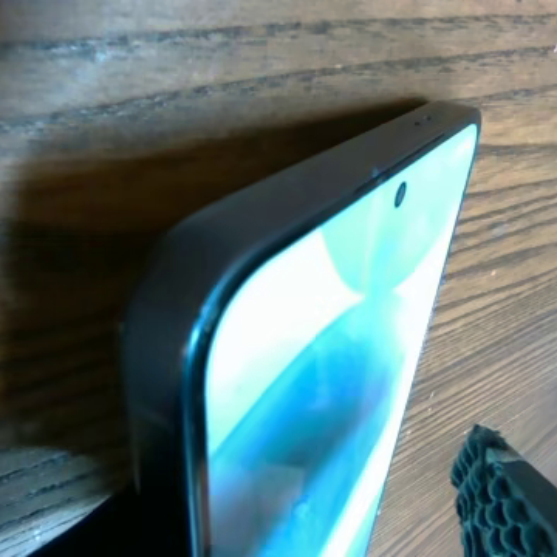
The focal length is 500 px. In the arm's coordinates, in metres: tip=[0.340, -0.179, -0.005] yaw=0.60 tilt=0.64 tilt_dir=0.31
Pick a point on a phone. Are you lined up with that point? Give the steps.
Phone: pixel (276, 327)
Where the gripper would land, going straight down: (312, 457)
Error right in the picture ≈ -0.011 m
Error up in the picture ≈ 0.043 m
Picture right, in the arm's axes = (cos(yaw), sin(yaw)) = (cos(0.60), sin(0.60)) = (0.825, 0.565)
Picture up, in the arm's axes = (-sin(yaw), cos(yaw)) = (-0.565, 0.825)
Move = error right × picture right + error up × picture up = -0.011 × (0.825, 0.565) + 0.043 × (-0.565, 0.825) = (-0.033, 0.029) m
New position = tip + move = (0.340, -0.179) + (-0.033, 0.029) = (0.307, -0.150) m
Distance to move = √((-0.033)² + 0.029²) = 0.044 m
Lined up (within 0.02 m)? 0.044 ≥ 0.02, so no
